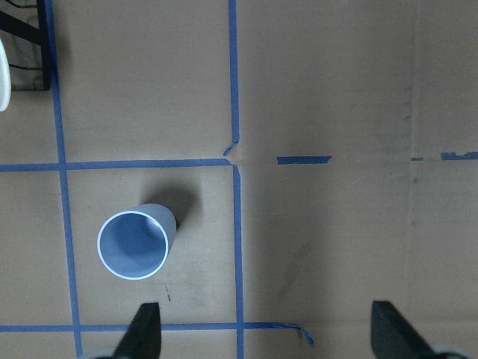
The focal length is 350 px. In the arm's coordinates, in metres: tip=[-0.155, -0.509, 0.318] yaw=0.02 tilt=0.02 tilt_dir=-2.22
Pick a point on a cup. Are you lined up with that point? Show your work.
Cup: at (137, 237)
Spot straight below the gripper: (253, 193)
Gap right in the picture ~ -0.159 m
Gap up in the picture ~ -0.057 m
Picture right, in the arm's axes = (cos(yaw), sin(yaw)) = (cos(0.02), sin(0.02)) = (1.000, 0.020)
Picture up, in the arm's axes = (-sin(yaw), cos(yaw)) = (-0.020, 1.000)
Move = gap right * picture right + gap up * picture up = -0.159 * (1.000, 0.020) + (-0.057) * (-0.020, 1.000) = (-0.158, -0.060) m
New position = tip + move = (-0.155, -0.509) + (-0.158, -0.060) = (-0.313, -0.569) m
Distance to move = sqrt((-0.158)**2 + (-0.060)**2) = 0.169 m
Lined up (within 0.02 m)? 0.169 >= 0.02, so no
